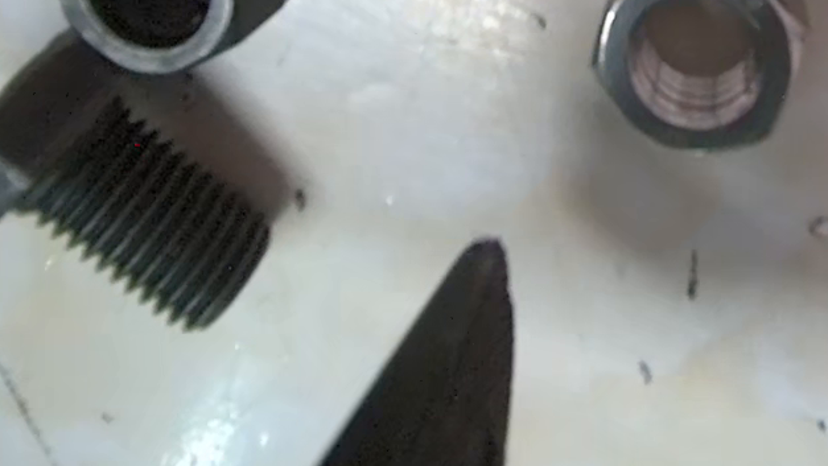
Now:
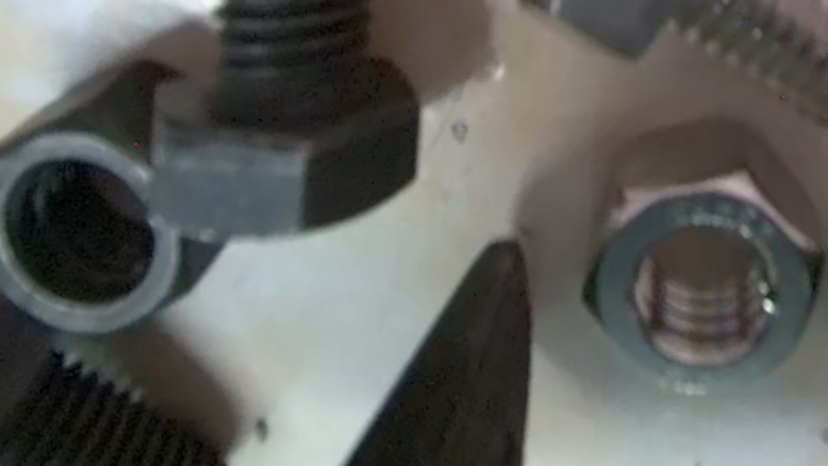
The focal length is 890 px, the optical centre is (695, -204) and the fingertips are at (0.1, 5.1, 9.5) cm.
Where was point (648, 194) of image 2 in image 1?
out of view
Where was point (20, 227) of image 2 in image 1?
out of view
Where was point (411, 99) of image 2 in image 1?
out of view
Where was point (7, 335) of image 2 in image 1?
[81, 70]
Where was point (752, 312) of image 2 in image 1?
[740, 91]
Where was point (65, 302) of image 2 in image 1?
[132, 46]
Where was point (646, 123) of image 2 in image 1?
out of view
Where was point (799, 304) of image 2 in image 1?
[784, 75]
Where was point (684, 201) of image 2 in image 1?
out of view
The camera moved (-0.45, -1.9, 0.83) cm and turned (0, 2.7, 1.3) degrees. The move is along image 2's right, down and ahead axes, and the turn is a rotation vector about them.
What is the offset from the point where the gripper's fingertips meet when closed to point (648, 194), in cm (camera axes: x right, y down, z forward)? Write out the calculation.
Same point in image 1: out of view, so can't triangulate
Depth by eye ≈ 8.8 cm
Right of the camera ≈ -0.5 cm
Down from the camera ≈ 3.7 cm
Offset = (right, down, depth) - fingertips = (-0.5, 3.7, 8.8) - (0.1, 5.1, 9.5) = (-0.6, -1.4, -0.7) cm
Between the fingers? maybe
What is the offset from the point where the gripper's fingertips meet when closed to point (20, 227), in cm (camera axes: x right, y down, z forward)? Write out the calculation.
Same point in image 1: out of view, so can't triangulate
Depth by eye ≈ 8.6 cm
Right of the camera ≈ -6.5 cm
Down from the camera ≈ 3.9 cm
Offset = (right, down, depth) - fingertips = (-6.5, 3.9, 8.6) - (0.1, 5.1, 9.5) = (-6.6, -1.2, -0.9) cm
Between the fingers? no
